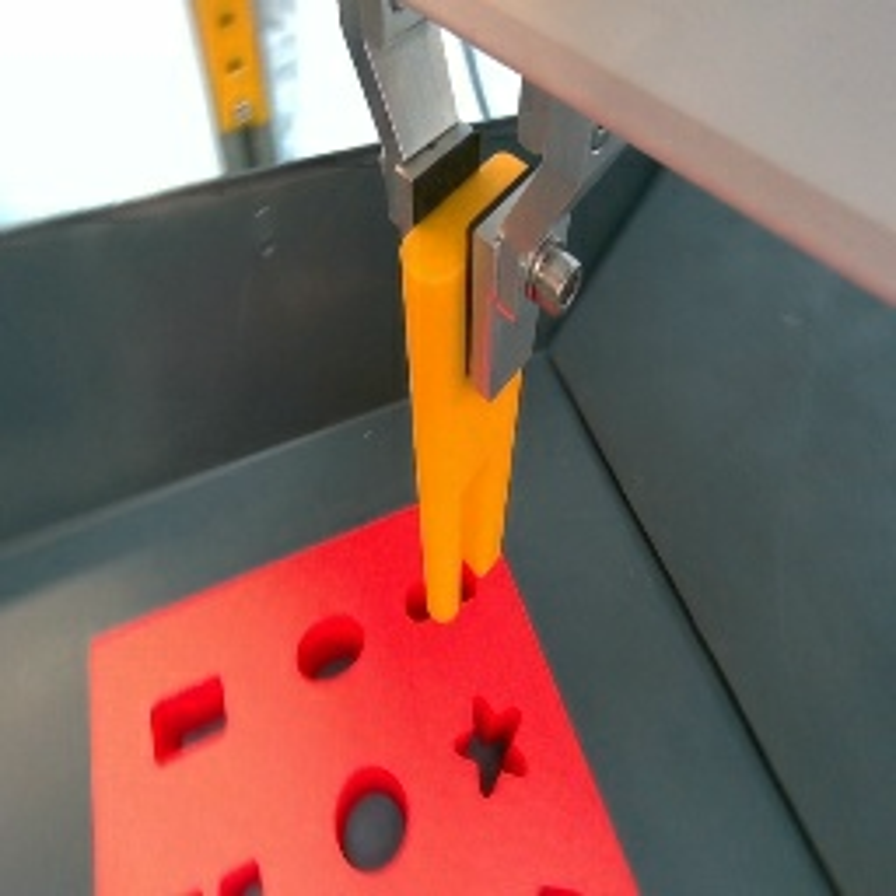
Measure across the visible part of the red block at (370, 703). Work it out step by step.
Physical span ~ 23.9 cm
Endpoints: (92, 703), (558, 703)
Span in the image = 558 - 92 = 466 px
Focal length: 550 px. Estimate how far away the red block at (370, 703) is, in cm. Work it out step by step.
Distance from the camera = focal length * physical span / span in the image = 550 * 23.9 / 466 = 28.2 cm
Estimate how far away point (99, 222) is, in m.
0.297
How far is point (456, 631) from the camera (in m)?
0.304
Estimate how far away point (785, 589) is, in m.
0.328
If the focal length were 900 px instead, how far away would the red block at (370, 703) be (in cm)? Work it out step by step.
Distance from the camera = focal length * physical span / span in the image = 900 * 23.9 / 466 = 46.2 cm
